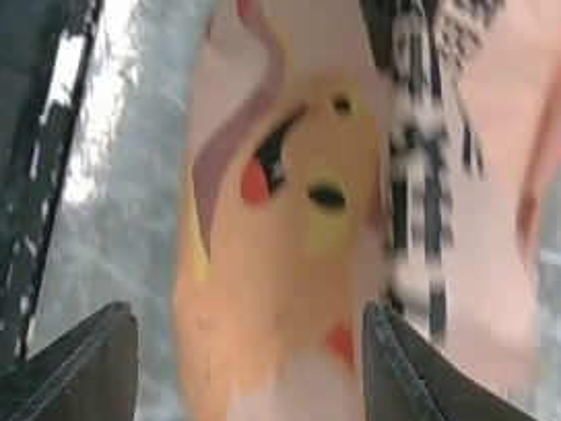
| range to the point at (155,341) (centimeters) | 31.7 |
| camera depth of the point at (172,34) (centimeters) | 33.4 |
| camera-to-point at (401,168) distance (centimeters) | 16.0 |
